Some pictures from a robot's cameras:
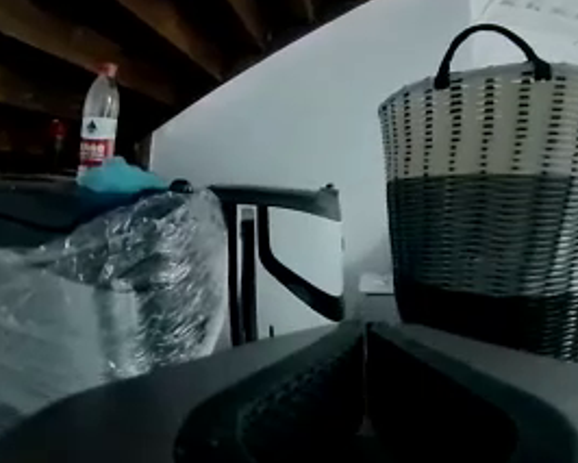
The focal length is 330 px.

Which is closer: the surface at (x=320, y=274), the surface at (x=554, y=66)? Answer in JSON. {"answer": "surface at (x=554, y=66)"}
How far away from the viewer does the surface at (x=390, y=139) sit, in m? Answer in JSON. {"answer_m": 0.480}
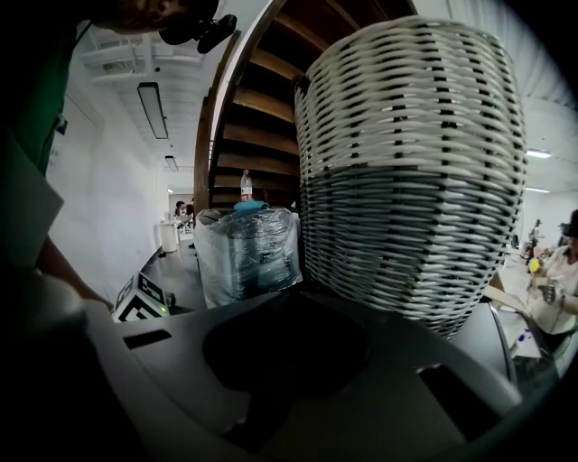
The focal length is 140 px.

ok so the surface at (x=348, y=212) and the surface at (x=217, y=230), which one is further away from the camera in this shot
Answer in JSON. {"answer": "surface at (x=217, y=230)"}
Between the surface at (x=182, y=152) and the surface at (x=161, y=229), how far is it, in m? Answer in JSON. {"answer_m": 2.163}
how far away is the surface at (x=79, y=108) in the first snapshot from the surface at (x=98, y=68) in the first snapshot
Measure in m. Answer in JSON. {"answer_m": 0.256}
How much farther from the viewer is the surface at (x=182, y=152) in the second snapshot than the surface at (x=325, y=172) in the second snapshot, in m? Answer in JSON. {"answer_m": 2.615}
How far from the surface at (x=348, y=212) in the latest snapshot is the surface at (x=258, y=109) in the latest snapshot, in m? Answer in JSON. {"answer_m": 1.057}
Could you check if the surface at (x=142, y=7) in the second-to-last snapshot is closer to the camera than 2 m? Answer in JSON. {"answer": true}
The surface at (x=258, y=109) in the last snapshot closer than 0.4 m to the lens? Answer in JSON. {"answer": false}
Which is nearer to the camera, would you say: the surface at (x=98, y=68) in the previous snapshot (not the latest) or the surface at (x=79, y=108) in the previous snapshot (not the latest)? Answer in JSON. {"answer": "surface at (x=98, y=68) in the previous snapshot (not the latest)"}
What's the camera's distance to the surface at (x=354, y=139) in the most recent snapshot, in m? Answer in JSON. {"answer_m": 0.103}
